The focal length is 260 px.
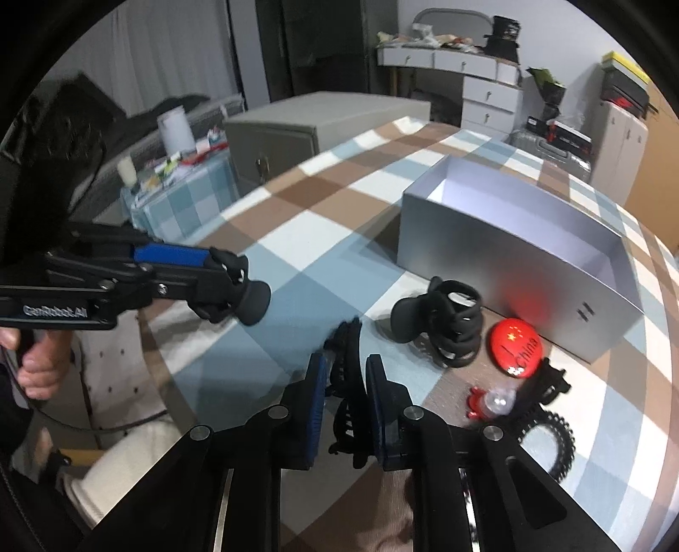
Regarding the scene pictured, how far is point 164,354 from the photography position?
156 millimetres

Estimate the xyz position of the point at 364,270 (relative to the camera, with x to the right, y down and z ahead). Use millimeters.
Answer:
(14, -18, 197)

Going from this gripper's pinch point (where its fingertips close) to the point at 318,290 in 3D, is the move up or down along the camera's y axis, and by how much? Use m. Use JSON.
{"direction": "up", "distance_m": 0.039}

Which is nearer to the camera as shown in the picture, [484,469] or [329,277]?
[484,469]

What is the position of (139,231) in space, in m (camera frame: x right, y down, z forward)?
(-0.146, -0.044, 0.138)

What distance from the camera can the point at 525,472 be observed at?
0.046m

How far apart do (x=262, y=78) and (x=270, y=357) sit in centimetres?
300.1

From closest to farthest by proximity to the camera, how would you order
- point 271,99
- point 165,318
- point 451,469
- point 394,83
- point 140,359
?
point 451,469 → point 165,318 → point 140,359 → point 394,83 → point 271,99

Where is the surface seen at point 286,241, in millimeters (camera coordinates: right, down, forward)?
(-54, -47, 226)

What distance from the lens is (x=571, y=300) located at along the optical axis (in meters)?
0.116

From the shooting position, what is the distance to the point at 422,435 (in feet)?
0.213

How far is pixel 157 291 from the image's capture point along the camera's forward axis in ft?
0.331

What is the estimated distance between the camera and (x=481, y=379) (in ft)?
0.444

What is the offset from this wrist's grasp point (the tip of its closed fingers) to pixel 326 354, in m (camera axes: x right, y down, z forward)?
(-0.013, 0.000, 0.023)

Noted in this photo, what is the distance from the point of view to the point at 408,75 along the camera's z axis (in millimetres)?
1490

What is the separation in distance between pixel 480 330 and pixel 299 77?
2562mm

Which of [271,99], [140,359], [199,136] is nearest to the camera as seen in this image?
[140,359]

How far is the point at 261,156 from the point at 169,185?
351 mm

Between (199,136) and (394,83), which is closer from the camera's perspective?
(199,136)

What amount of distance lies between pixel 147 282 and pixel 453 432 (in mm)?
135

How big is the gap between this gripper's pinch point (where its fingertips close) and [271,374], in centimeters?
5.1

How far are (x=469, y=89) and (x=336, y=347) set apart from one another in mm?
1706

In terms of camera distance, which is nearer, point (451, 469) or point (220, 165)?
point (451, 469)

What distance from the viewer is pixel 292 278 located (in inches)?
7.71

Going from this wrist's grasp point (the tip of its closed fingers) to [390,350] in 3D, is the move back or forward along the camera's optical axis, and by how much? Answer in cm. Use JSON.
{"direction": "forward", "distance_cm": 2.5}

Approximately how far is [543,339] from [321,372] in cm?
15.7

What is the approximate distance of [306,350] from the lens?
0.157 m
